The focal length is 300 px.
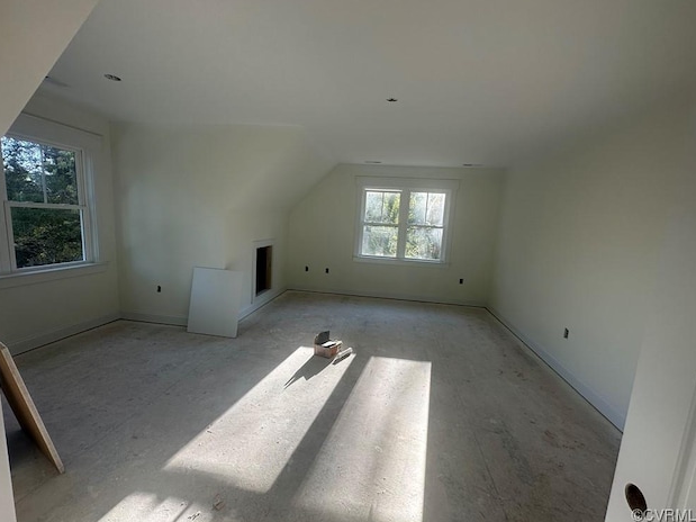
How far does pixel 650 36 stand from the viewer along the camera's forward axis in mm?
1375

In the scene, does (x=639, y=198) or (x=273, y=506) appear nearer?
(x=273, y=506)

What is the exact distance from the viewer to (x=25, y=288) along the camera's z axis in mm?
2760

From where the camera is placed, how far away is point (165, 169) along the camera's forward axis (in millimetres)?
3461

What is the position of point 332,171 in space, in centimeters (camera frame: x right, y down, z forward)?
(-28, -160, 534)

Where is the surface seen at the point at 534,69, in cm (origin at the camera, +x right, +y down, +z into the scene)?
(108, -111, 172)

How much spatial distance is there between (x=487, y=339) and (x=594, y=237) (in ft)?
5.67

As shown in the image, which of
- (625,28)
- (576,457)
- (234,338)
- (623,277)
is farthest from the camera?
(234,338)

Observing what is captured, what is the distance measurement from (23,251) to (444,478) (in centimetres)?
392

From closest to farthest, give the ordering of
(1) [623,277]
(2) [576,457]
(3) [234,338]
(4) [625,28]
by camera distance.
(4) [625,28], (2) [576,457], (1) [623,277], (3) [234,338]

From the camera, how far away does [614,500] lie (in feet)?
2.24

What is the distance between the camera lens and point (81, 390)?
229cm

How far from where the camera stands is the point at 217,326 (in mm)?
3478

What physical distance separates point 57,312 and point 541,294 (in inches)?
204

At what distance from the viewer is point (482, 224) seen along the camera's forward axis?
5.10 m

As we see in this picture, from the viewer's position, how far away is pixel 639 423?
24.8 inches

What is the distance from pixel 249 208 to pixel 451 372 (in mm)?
3107

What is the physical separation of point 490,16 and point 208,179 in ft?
10.1

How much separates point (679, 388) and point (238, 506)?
176 cm

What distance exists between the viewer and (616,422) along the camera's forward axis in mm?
2179

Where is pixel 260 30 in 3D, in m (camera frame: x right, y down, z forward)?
(-0.44, -1.17, 1.52)

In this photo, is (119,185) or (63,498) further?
(119,185)

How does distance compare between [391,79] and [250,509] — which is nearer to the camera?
[250,509]
